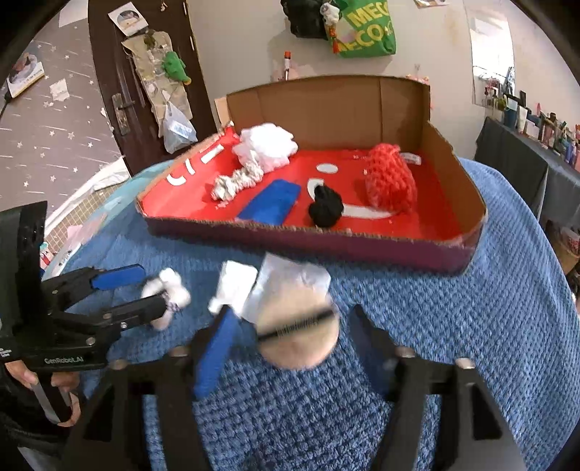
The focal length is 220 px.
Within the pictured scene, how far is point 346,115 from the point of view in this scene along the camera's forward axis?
1.003 feet

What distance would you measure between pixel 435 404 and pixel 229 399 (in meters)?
0.13

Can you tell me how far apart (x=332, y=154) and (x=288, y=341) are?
0.32 m

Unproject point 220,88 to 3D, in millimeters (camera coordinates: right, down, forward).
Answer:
(-496, -1159, 1205)

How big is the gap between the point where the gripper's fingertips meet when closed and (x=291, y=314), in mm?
7

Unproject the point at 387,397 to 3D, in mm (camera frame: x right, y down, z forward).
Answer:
(35, 53, 63)

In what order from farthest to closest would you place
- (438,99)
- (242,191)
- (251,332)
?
(438,99) > (242,191) > (251,332)

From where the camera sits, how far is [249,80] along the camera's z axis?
3.638ft

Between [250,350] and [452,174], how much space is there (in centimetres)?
23.6

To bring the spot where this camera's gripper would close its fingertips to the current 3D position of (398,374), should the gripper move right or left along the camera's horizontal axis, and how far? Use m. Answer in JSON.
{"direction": "right", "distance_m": 0.040}

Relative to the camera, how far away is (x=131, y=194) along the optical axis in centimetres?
44.8

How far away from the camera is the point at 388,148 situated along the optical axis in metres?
0.21

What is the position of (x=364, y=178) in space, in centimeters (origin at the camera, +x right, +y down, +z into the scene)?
(10.0, -9.9, 27.9)

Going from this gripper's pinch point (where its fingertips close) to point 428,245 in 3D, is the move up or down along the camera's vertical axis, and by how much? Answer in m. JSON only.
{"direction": "up", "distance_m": 0.041}

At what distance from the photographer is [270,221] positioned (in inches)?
8.72

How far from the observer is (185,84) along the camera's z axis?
3.335 feet

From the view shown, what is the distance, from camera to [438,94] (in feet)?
2.47

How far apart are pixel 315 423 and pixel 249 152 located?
325 millimetres

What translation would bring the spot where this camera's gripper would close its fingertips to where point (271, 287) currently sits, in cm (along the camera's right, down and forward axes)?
(-1.6, -0.8, 4.2)

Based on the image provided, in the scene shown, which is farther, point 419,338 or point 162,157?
point 162,157

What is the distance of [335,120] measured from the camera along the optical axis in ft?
1.04

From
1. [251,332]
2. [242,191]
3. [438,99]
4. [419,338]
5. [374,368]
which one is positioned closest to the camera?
[374,368]

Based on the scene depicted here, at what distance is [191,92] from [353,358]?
1691 millimetres

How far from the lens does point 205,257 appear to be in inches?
8.57

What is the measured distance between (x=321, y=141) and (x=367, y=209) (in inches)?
7.86

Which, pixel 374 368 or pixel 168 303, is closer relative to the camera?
pixel 374 368

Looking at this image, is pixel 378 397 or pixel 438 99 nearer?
pixel 378 397
